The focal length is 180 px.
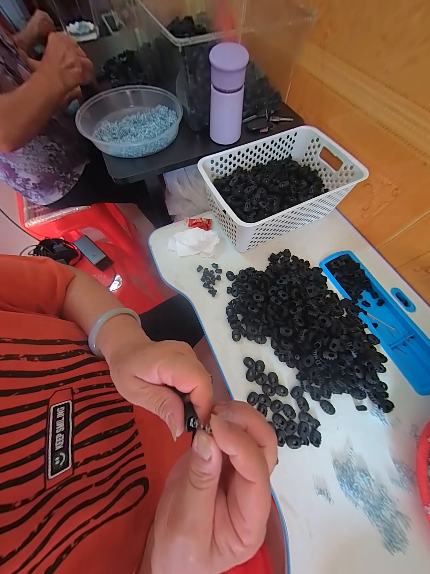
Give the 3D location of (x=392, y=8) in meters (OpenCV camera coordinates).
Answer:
(0.278, -0.437, 0.286)

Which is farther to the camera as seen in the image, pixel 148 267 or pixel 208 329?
pixel 148 267

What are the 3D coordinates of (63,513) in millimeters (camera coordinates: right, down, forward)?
(-122, 182, 147)

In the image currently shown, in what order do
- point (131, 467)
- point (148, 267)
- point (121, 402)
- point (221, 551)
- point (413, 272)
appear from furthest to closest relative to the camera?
point (148, 267)
point (413, 272)
point (121, 402)
point (131, 467)
point (221, 551)

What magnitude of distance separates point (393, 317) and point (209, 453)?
0.471 meters

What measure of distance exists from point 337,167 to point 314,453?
0.577 meters

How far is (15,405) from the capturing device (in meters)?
0.162

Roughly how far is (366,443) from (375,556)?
0.128 m

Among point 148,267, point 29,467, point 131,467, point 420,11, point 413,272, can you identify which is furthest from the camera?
point 148,267

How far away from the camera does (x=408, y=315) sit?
0.385 meters

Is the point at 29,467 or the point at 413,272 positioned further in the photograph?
the point at 413,272

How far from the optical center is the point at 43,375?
0.599 ft

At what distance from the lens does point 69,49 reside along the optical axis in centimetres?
46.5

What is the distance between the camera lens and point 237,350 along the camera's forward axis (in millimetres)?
344

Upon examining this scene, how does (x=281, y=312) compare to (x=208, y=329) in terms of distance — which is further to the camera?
(x=208, y=329)

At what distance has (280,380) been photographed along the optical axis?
322mm

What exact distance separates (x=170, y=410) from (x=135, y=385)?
0.125 feet

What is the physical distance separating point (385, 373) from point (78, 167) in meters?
1.040

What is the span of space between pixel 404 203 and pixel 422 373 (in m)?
0.329

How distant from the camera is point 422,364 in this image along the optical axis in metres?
0.350

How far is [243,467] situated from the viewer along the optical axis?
11.6 centimetres

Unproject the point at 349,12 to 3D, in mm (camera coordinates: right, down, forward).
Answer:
(253, -515, 343)

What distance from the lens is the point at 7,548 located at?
12.0 centimetres
